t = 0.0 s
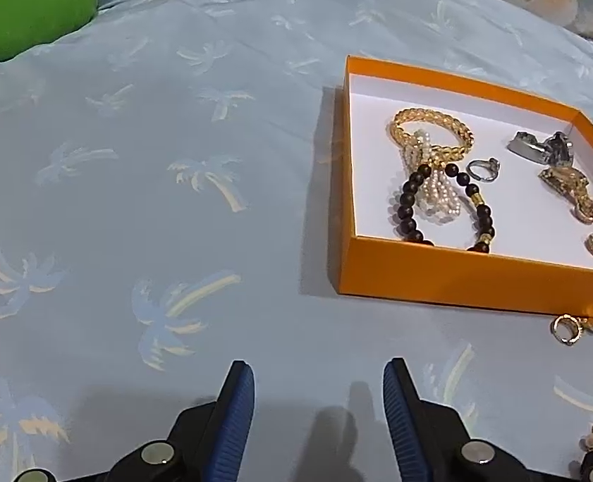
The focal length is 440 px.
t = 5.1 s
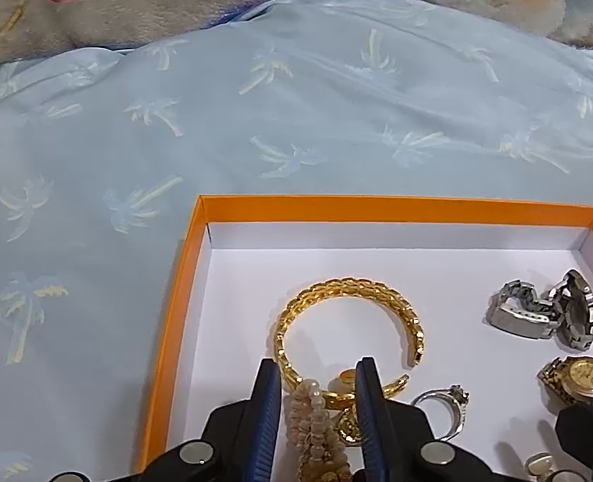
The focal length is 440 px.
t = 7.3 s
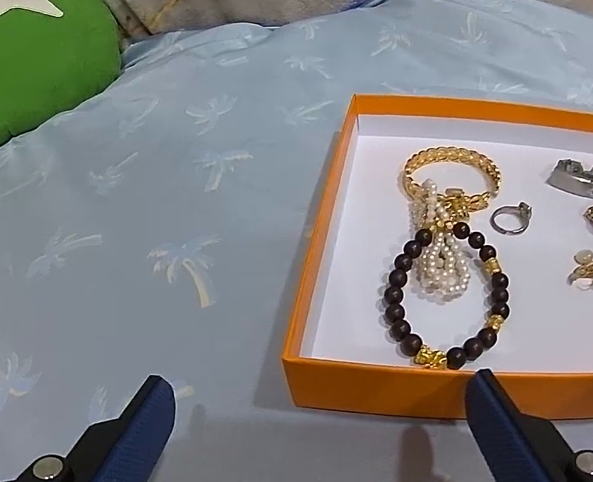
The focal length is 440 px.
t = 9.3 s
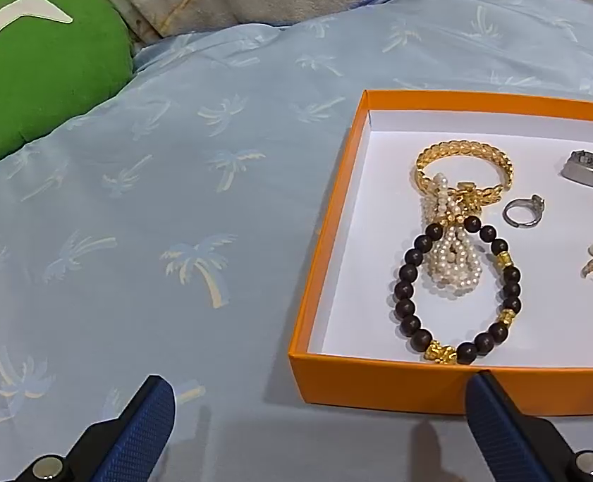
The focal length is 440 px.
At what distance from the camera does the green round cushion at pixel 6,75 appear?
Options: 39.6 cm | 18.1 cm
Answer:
39.6 cm
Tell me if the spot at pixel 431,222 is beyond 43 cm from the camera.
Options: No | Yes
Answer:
No
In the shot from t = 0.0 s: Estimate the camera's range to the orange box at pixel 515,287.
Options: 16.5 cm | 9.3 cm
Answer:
16.5 cm
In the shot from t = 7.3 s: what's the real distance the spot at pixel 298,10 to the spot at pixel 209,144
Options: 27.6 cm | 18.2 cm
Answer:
27.6 cm
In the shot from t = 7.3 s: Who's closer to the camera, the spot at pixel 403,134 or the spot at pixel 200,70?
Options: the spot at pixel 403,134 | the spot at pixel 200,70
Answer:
the spot at pixel 403,134
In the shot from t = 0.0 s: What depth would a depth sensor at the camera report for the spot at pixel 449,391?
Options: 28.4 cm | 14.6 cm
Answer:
14.6 cm
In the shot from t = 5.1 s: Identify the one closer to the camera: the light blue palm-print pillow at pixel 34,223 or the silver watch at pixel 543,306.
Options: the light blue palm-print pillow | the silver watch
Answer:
the silver watch
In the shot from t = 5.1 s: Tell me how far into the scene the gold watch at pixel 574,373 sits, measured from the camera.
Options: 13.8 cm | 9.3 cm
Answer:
13.8 cm
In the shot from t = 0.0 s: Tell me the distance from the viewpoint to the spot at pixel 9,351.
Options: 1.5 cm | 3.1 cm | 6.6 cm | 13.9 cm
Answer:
13.9 cm
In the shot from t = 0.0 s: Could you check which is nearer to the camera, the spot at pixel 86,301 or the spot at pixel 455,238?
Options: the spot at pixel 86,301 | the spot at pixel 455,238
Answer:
the spot at pixel 86,301
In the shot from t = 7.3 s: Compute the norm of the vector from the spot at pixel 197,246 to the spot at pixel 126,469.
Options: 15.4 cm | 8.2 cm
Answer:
15.4 cm
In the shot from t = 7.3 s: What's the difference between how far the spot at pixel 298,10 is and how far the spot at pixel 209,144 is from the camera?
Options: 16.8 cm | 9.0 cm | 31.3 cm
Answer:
16.8 cm
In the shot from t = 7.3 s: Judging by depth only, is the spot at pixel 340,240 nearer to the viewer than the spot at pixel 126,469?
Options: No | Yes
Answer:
No
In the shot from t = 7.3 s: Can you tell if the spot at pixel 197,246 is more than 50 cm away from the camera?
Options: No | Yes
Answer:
No
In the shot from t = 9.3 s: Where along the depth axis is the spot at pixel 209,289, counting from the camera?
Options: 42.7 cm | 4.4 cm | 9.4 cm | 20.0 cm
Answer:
20.0 cm
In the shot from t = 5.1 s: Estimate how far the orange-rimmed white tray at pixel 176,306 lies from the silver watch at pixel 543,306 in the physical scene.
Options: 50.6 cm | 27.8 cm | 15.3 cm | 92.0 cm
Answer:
15.3 cm
